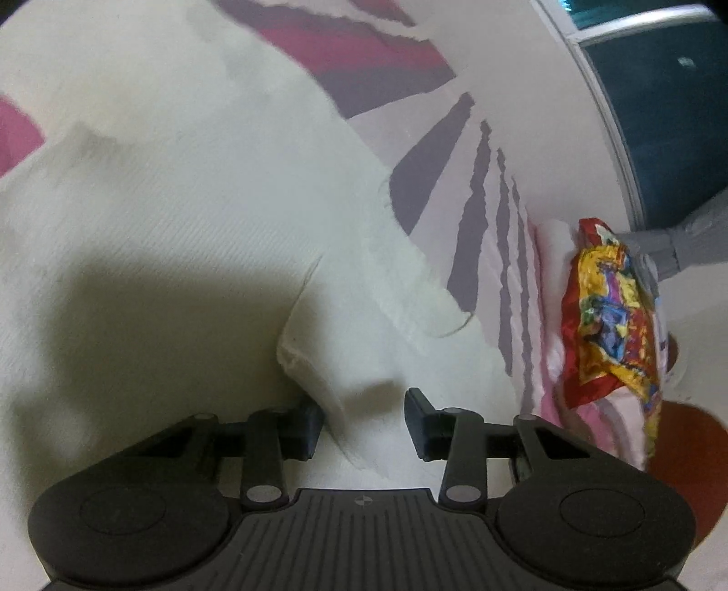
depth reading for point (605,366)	0.520 meters
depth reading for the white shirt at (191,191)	0.106 meters
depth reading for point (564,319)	0.605 meters
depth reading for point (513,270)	0.524 meters
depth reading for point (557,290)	0.686 meters
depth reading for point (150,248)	0.091 meters
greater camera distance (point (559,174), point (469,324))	point (559,174)
